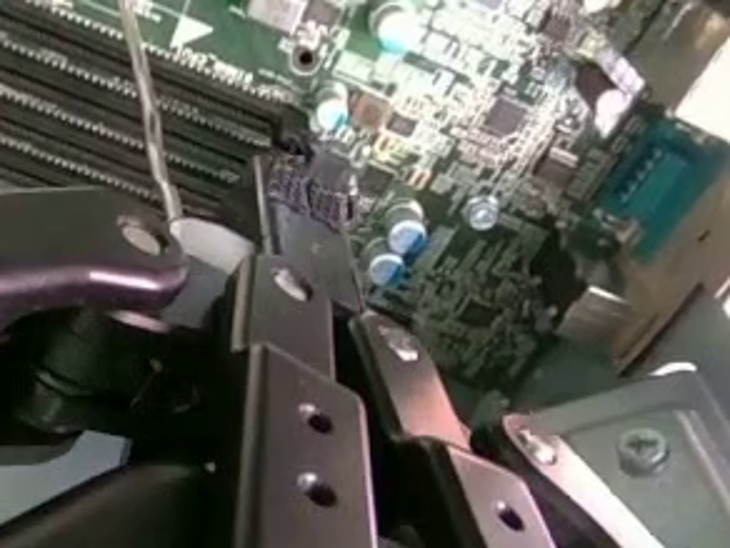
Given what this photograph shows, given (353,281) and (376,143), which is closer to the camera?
(353,281)

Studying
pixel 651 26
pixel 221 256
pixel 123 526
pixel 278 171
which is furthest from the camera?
pixel 651 26

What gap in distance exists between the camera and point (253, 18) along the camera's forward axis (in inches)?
7.48

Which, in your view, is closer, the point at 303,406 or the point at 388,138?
the point at 303,406

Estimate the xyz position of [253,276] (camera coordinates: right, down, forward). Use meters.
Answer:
(-0.014, 0.000, 0.124)

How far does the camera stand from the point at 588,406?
19.0 cm

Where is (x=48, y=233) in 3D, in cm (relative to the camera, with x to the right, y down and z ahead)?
(-3.5, -0.5, 10.6)

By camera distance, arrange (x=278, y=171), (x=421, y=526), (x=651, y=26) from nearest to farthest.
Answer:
1. (x=421, y=526)
2. (x=278, y=171)
3. (x=651, y=26)

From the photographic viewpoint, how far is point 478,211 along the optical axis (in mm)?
222

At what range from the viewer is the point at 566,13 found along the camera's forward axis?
20.5 centimetres

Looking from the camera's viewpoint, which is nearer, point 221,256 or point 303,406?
point 303,406

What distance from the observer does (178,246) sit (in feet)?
0.400

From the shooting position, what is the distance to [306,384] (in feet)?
0.343

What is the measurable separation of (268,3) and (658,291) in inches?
3.85

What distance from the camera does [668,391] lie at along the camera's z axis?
0.626 feet

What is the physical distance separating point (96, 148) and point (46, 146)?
1.0cm

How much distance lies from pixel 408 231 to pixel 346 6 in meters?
0.048

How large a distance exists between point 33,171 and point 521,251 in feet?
0.357

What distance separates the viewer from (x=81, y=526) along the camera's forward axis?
77 millimetres

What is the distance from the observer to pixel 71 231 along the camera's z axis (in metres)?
0.109

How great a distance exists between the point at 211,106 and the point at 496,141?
6.0 cm

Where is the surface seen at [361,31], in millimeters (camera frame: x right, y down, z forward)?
(-1, -47, 201)

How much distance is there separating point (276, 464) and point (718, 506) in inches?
3.90
